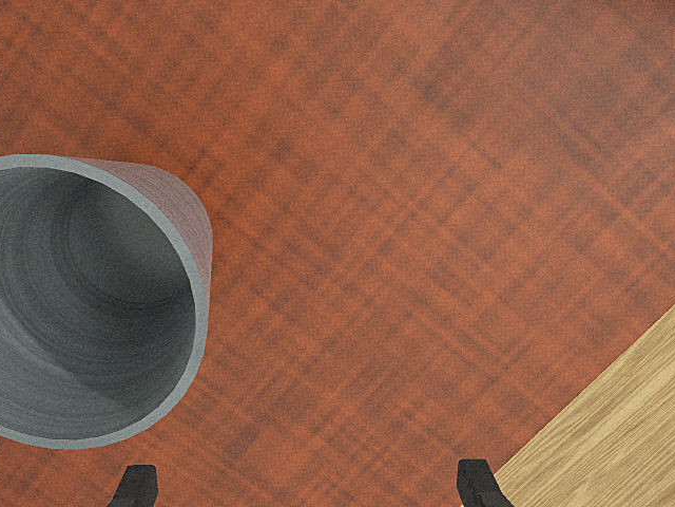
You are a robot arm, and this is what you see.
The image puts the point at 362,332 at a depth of 23.0 centimetres.
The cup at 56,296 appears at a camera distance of 19.8 centimetres.
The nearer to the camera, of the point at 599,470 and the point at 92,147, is the point at 92,147.
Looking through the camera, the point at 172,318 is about 19.9 centimetres away.
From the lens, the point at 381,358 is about 23.3 centimetres away.
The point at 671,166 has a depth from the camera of 21.5 centimetres.
